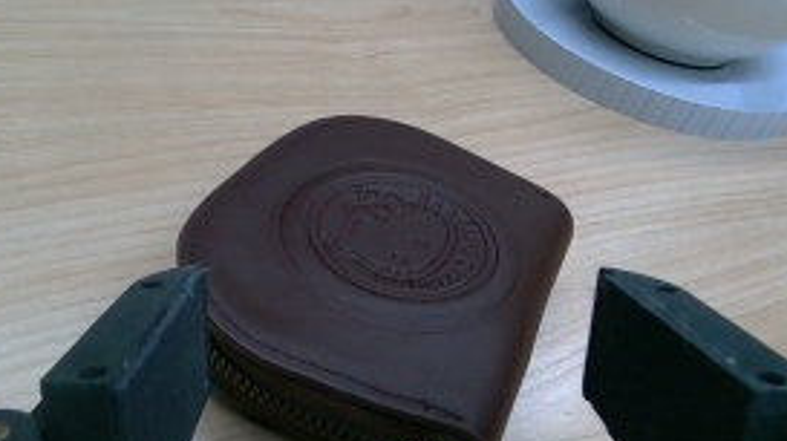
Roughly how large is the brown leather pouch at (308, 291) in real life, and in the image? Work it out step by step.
True size ≈ 8.2 cm
Edge pixels: (179, 245), (524, 368)
Size in pixels = √((524 − 179)² + (368 − 245)²) = 366 px
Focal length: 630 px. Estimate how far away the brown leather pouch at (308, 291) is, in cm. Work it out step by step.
Depth = focal length × true size / size in pixels = 630 × 8.2 / 366 = 14.1 cm
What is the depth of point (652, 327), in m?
0.09
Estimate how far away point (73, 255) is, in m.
0.17
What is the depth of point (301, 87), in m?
0.25
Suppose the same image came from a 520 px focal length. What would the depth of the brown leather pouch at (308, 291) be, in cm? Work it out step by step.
Depth = focal length × true size / size in pixels = 520 × 8.2 / 366 = 11.7 cm
